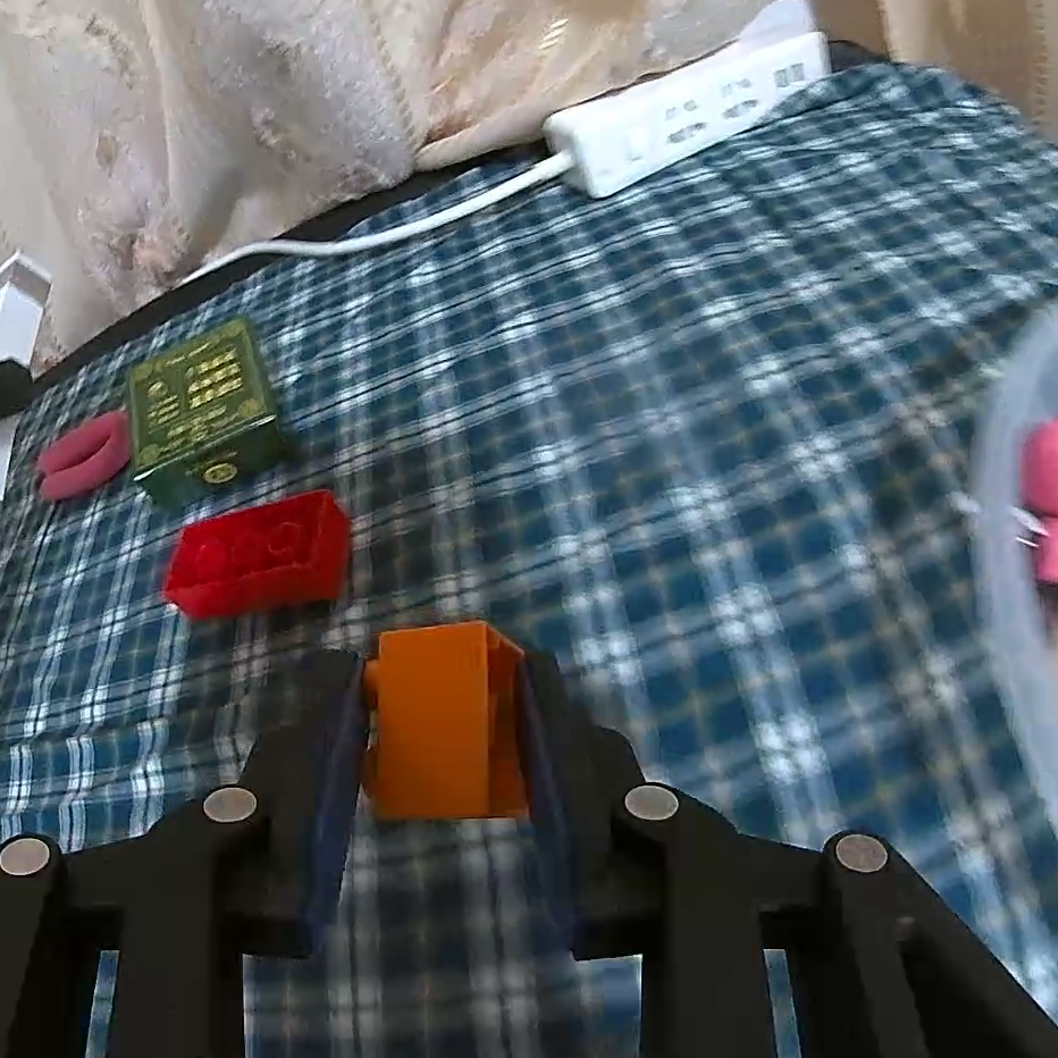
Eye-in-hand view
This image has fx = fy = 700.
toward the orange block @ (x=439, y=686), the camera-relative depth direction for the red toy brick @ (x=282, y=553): closer
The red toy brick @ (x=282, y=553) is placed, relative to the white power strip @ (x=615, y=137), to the left in this shot.
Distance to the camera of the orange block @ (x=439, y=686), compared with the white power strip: closer.
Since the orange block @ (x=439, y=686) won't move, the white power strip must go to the left in the image to meet it.
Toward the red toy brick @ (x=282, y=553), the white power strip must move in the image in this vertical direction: down.
